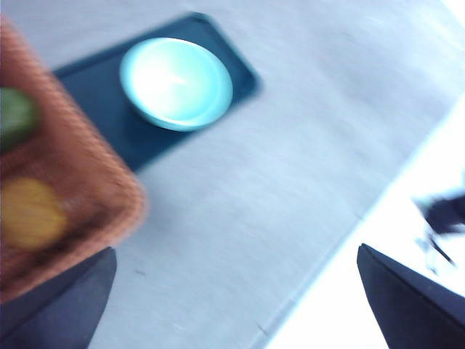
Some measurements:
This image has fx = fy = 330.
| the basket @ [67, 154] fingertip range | 30 centimetres. |
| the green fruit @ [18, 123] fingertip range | 31 centimetres. |
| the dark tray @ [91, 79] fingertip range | 39 centimetres. |
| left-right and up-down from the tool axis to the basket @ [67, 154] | Left 19 centimetres, then down 3 centimetres. |
